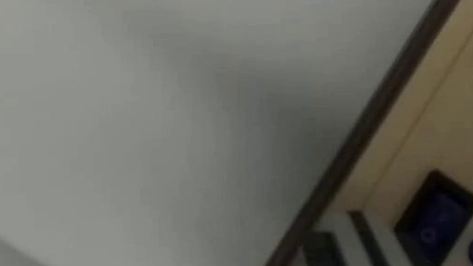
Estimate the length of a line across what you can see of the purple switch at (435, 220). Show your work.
Real span ~ 1.5 cm
Endpoints: (409, 204), (459, 235)
Span in pixels = sqrt((459 - 409)**2 + (235 - 204)**2) = 59 px
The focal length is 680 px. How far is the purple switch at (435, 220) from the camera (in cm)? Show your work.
Depth = focal length * real span / span in pixels = 680 * 1.5 / 59 = 17.3 cm
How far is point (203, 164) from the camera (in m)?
0.197
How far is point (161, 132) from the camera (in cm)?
19.6
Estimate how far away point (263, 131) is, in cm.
19.8
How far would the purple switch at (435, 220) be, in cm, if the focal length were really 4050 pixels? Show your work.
Depth = focal length * real span / span in pixels = 4050 * 1.5 / 59 = 103.0 cm
